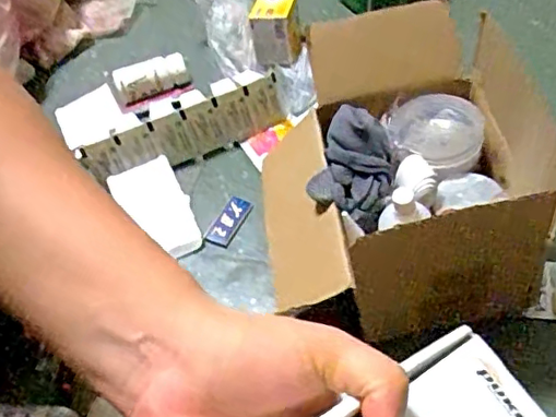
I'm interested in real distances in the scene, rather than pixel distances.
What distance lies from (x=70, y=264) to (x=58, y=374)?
30.0 cm

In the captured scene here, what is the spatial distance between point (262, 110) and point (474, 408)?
1.459ft

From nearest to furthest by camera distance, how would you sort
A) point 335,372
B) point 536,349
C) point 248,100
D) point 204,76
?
point 335,372, point 536,349, point 248,100, point 204,76

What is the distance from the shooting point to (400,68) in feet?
2.780

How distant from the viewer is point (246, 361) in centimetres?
25.1

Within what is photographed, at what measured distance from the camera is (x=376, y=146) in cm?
51.7

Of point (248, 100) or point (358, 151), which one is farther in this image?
point (248, 100)

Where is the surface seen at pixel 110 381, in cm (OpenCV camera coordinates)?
(-6.5, 6.8, 26.3)

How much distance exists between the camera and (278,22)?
0.702m

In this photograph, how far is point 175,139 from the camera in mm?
670

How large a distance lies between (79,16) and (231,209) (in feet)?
1.388

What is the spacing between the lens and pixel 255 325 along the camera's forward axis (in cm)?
25.3

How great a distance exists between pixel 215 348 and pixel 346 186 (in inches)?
11.95

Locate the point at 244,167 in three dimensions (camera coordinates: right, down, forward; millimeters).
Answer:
(-34, -43, 661)

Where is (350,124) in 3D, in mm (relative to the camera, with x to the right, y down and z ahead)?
(61, -70, 519)

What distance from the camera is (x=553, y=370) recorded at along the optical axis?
0.495m

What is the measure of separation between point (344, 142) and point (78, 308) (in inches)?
12.20

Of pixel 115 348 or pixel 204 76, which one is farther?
pixel 204 76

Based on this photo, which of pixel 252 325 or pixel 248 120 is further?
pixel 248 120

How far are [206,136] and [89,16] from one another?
33.2 cm

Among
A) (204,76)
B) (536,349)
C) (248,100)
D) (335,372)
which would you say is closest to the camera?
(335,372)

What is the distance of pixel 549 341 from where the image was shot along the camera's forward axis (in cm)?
50.7

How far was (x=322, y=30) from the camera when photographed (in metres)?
0.998
